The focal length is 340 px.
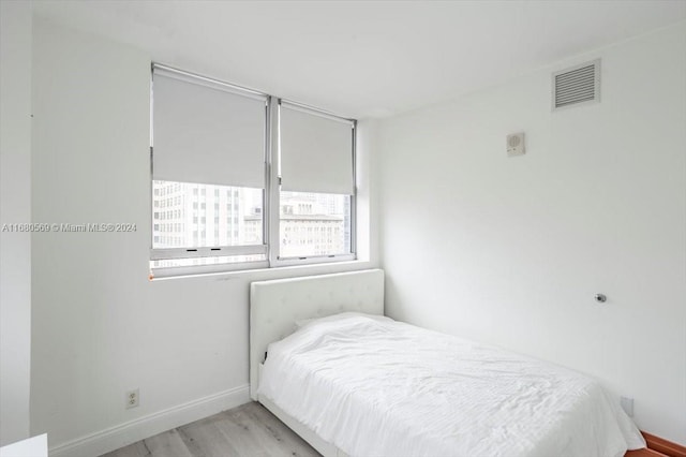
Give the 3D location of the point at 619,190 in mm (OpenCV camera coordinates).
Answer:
(1738, -240, 2133)

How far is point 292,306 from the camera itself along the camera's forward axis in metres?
2.82

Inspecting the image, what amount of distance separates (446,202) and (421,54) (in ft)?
4.27

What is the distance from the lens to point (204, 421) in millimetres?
2408

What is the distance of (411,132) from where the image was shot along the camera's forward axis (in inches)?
132

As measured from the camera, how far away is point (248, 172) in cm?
286

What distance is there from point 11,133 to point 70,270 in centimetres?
82

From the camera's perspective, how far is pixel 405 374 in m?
2.06

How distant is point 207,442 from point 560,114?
3224 mm

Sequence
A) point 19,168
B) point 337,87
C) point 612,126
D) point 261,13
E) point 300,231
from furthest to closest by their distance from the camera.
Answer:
point 300,231
point 337,87
point 612,126
point 261,13
point 19,168

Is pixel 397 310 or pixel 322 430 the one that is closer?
pixel 322 430

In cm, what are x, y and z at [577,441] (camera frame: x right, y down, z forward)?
(110, 100, 159)

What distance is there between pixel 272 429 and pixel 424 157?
2.59 m

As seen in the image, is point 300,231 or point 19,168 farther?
point 300,231

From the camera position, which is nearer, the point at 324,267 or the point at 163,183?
the point at 163,183

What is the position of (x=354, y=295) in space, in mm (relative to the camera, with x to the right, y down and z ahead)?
(109, 647, 3271)

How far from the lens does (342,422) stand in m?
1.85

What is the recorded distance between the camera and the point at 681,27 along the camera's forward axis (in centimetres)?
190

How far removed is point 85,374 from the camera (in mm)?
1983

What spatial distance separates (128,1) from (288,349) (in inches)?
89.0

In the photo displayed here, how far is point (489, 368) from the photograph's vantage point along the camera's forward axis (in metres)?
2.17

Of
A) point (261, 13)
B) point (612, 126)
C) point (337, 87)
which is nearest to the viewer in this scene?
point (261, 13)

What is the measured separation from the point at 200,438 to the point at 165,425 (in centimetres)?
27
